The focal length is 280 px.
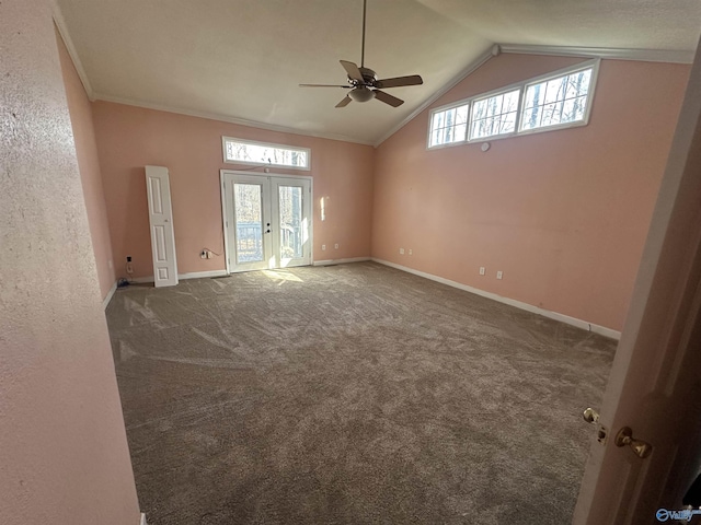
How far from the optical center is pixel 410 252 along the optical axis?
596 cm

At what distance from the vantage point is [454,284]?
5.02 metres

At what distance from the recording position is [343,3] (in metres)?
3.01

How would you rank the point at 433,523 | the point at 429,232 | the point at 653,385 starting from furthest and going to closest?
the point at 429,232
the point at 433,523
the point at 653,385

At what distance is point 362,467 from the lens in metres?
1.53

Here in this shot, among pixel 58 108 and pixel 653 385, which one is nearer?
pixel 653 385

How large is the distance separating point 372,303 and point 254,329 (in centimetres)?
170

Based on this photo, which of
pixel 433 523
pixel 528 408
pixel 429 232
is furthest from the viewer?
pixel 429 232

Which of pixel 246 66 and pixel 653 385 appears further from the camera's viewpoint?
pixel 246 66

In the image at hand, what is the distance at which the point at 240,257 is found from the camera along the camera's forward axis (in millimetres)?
5566

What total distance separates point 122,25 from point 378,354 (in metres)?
4.57

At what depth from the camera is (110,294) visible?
3.97 m

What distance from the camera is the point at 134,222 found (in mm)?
4516

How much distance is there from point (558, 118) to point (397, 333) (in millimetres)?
3425

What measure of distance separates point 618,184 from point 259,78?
4.81m

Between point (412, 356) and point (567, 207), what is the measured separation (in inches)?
111

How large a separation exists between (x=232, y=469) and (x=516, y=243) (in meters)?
4.25

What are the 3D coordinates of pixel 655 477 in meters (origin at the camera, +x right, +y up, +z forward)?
(0.63, -0.44, 0.57)

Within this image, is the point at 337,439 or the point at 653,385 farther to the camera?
the point at 337,439

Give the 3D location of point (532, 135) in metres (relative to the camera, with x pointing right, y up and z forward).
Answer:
(2.48, 1.74, 3.75)

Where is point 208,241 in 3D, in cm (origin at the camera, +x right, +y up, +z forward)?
(-267, 40, 518)

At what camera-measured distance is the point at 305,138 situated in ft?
19.3

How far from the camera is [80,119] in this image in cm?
341
